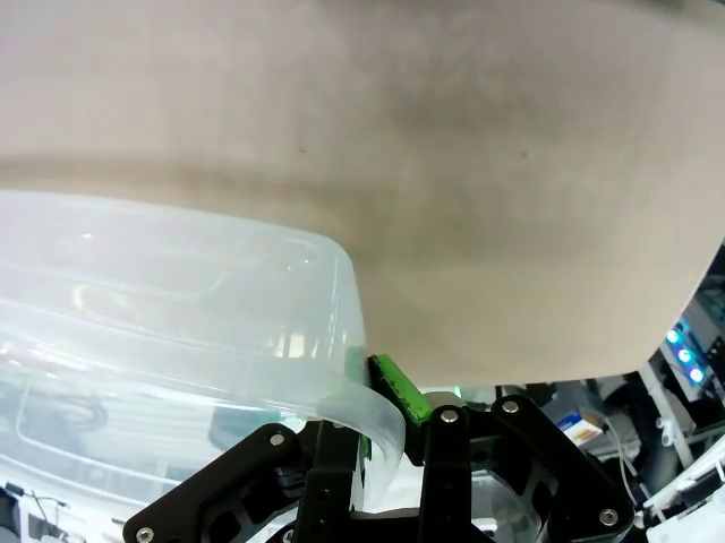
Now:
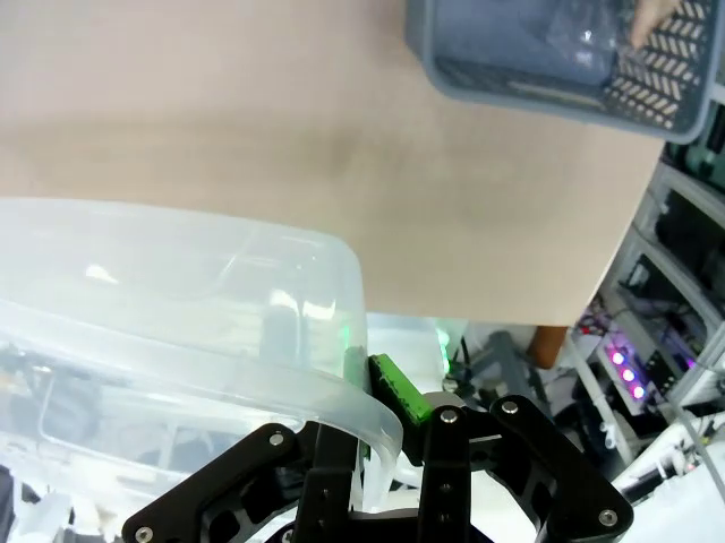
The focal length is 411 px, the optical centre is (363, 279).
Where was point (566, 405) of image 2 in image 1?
[618, 387]
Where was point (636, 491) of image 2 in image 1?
[691, 495]
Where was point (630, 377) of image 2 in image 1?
[686, 358]
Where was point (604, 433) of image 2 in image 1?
[660, 430]
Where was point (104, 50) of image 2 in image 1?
out of view
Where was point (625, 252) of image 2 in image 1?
hidden
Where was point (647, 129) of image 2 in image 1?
out of view
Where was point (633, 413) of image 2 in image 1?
[691, 399]
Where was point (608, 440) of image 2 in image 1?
[665, 437]
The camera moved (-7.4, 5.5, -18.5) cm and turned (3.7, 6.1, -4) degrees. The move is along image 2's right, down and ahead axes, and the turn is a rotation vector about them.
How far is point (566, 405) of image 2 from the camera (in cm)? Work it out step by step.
In image 1: (618, 387)
Lens distortion: too large to triangulate
Depth ≈ 218.1 cm
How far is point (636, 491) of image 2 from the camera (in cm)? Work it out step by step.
In image 1: (691, 495)
Lens distortion: too large to triangulate
Depth ≈ 119.4 cm
